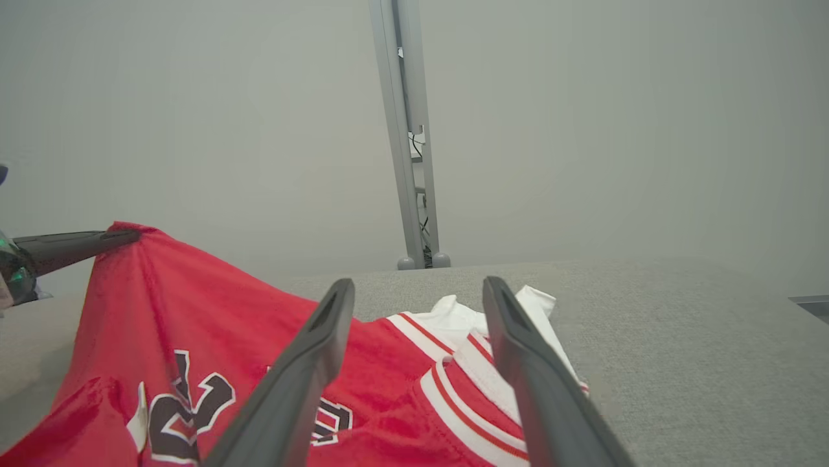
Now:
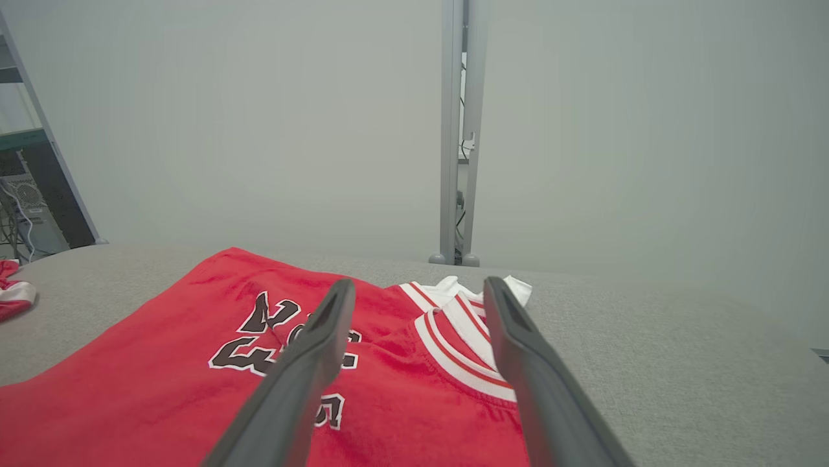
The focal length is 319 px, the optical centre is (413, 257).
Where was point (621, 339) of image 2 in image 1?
[601, 328]
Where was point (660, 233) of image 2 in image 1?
[627, 204]
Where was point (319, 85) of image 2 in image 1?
[250, 95]
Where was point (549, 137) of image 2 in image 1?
[501, 121]
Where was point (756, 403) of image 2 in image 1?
[757, 381]
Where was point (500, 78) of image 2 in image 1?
[441, 64]
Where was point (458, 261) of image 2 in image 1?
[429, 261]
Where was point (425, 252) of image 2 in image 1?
[393, 258]
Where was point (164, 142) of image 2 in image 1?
[91, 178]
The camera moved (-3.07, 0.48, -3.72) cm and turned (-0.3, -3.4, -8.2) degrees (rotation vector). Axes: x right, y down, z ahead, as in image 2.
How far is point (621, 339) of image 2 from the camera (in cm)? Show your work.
In image 1: (601, 328)
Lens distortion: small
Corrected for the turn = (601, 328) rotated by (0.3, 3.4, 8.2) degrees = (615, 357)
Parallax in y = 357 - 339 = 18 px
Pixels from centre = 357 - 257 = 100 px
Depth = (focal length · move down - pixels from centre · move ahead) / parallax = (319 · 0.48 - 100 · (-3.72)) / 18 = (153.12 - (-372)) / 18 = 525.12 / 18 = 29.2 cm
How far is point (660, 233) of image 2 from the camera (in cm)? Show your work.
In image 1: (627, 204)
Lens distortion: small
Corrected for the turn = (627, 204) rotated by (0.3, 3.4, 8.2) degrees = (662, 234)
Parallax in x = 662 - 660 = 2 px, too small to triangulate
Depth by eye ≈ 61.5 cm
